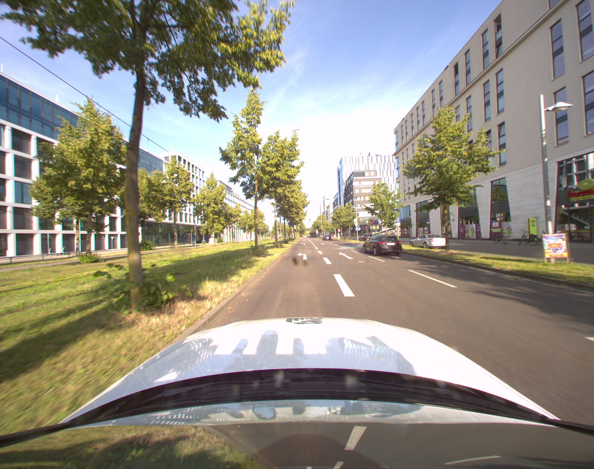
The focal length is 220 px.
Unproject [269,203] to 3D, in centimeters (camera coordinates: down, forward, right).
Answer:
(-455, 3459, -492)

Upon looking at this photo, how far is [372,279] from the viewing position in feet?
24.0

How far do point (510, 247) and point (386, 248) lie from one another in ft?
38.4

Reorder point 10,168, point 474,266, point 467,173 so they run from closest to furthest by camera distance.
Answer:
point 474,266
point 467,173
point 10,168

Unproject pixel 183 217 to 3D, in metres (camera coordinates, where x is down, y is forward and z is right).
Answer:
(-4.89, 68.91, -36.49)

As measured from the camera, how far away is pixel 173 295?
4.23 metres

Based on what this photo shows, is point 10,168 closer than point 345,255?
No

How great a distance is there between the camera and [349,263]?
11372mm

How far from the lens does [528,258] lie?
11068mm

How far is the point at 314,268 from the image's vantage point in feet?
32.4

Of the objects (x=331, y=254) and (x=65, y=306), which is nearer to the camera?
(x=65, y=306)

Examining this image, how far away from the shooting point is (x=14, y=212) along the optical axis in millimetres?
28931

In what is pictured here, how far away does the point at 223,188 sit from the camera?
34.7 m

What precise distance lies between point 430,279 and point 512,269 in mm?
3479

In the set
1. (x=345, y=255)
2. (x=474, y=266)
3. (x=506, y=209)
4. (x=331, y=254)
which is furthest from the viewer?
(x=506, y=209)

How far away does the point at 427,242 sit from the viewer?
62.4ft

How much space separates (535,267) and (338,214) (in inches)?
1757

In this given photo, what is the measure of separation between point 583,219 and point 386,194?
15.0m

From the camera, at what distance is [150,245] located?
34.5 m

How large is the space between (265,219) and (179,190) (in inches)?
1567

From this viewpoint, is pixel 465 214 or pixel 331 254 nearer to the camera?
pixel 331 254

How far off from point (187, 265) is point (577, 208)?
31044mm

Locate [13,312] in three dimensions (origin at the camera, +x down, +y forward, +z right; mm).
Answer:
(1667, 4737, -6124)
